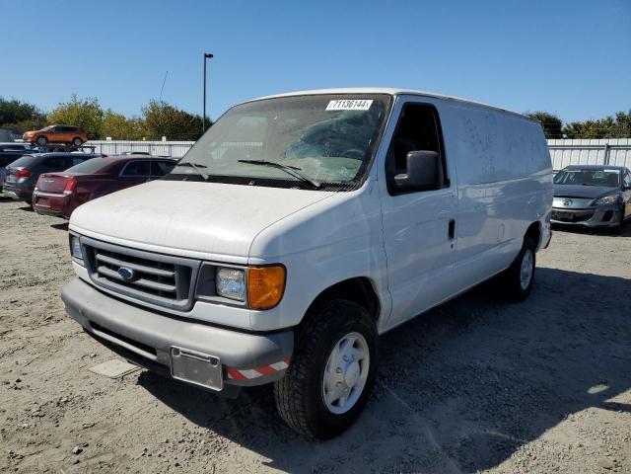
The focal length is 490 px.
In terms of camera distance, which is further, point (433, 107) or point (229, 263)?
point (433, 107)

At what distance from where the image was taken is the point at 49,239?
30.5 ft

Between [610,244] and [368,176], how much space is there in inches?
358

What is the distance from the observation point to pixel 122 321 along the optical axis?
281 cm

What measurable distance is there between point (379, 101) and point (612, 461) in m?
2.72

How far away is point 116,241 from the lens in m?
2.93

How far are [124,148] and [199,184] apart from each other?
35012 mm

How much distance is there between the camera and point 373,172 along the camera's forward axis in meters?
3.14

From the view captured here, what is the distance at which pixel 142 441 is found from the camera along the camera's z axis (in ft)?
9.74

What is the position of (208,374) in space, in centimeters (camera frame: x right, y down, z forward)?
(-54, 70, 248)

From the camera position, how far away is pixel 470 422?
3271 millimetres

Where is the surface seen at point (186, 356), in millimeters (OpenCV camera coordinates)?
(-666, 620, 2523)

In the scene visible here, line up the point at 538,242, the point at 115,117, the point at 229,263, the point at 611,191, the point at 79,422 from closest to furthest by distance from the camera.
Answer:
the point at 229,263
the point at 79,422
the point at 538,242
the point at 611,191
the point at 115,117

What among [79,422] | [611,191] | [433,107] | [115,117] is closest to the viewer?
[79,422]

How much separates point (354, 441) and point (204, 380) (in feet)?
3.60

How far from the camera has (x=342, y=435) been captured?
3057 millimetres

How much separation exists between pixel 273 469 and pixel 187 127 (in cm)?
5592

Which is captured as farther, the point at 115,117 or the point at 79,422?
the point at 115,117

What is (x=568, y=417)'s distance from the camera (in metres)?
3.38

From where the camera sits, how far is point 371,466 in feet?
9.16

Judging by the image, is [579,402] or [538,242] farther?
[538,242]

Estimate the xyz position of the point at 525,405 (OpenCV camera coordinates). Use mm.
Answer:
(1512, 1213, 3516)

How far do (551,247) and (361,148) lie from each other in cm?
779
